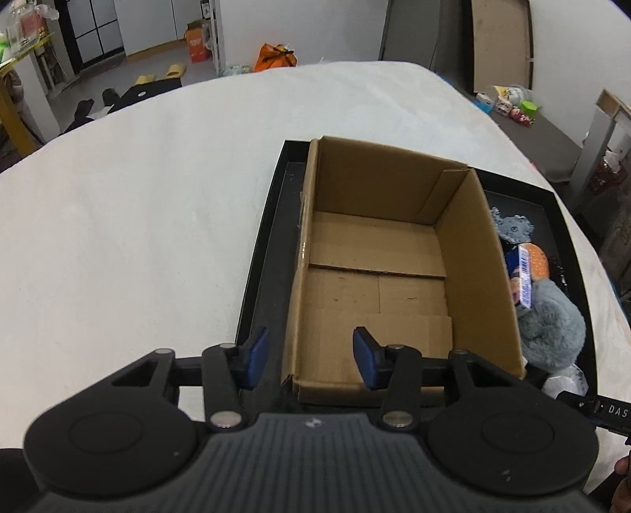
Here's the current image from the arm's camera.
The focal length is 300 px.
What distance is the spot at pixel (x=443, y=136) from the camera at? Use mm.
427 millimetres
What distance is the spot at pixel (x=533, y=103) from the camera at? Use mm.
638 millimetres
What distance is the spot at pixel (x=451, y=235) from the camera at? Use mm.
263 millimetres
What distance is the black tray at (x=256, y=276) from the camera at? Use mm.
269 millimetres
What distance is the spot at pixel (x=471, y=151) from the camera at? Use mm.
412 millimetres
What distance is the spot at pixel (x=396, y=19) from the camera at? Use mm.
1149 millimetres
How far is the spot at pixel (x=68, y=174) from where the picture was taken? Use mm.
371 millimetres
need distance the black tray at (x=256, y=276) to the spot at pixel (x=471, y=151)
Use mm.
400 millimetres
